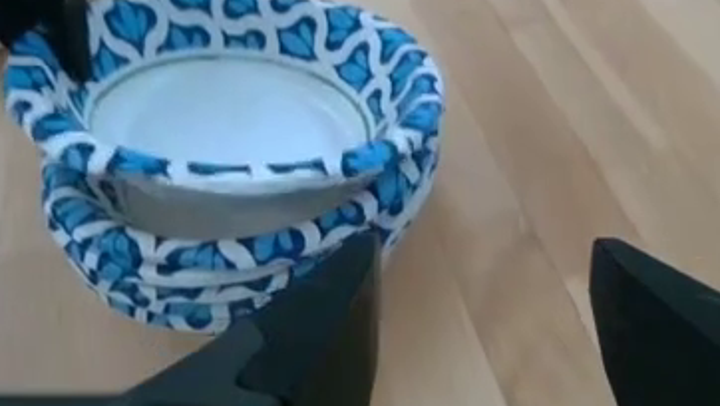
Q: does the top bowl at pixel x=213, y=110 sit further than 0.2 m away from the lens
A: yes
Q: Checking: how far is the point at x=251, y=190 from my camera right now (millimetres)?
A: 224 mm
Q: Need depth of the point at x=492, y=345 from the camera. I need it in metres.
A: 0.297 m
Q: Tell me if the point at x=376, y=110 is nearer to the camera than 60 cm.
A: yes
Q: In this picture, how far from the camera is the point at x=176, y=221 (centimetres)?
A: 24.9 cm
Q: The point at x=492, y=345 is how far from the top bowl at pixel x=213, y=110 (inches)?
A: 6.9 in
